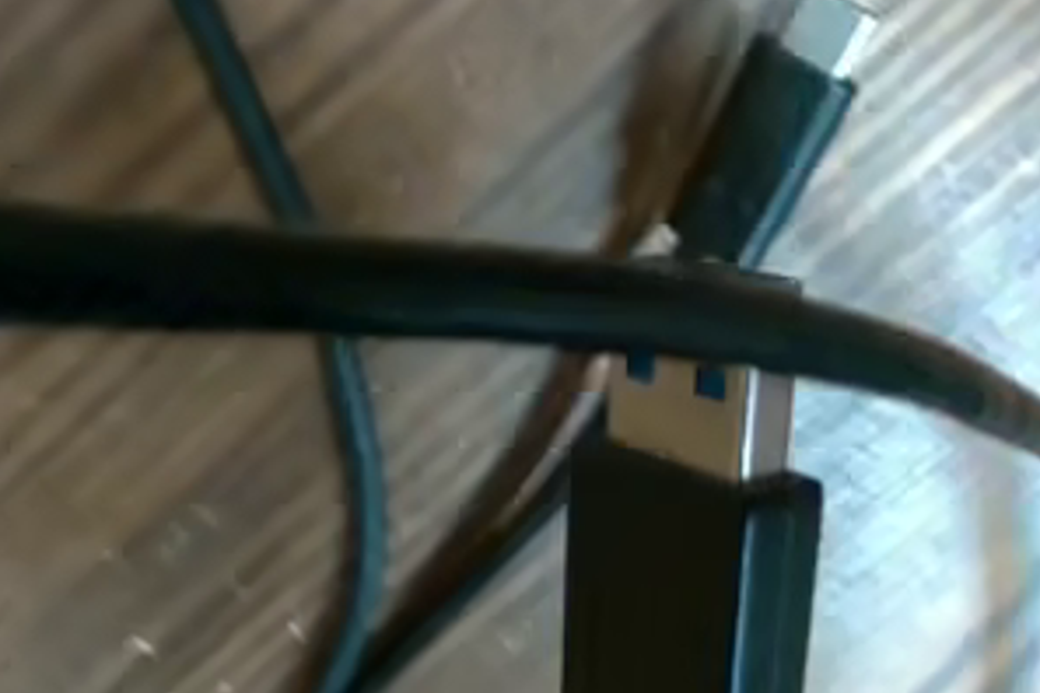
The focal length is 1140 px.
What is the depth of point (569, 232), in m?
0.13
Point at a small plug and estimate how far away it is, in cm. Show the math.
Position in the image: (782, 120)
Edge pixels: (721, 105), (823, 153)
Apparent size = √((823 − 721)² + (153 − 105)²) = 113 px
Actual size ≈ 1.2 cm
Depth = focal length × actual size ÷ apparent size = 1140 × 1.2 ÷ 113 = 12.1 cm
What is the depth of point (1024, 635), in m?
0.18
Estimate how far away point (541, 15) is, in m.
0.12
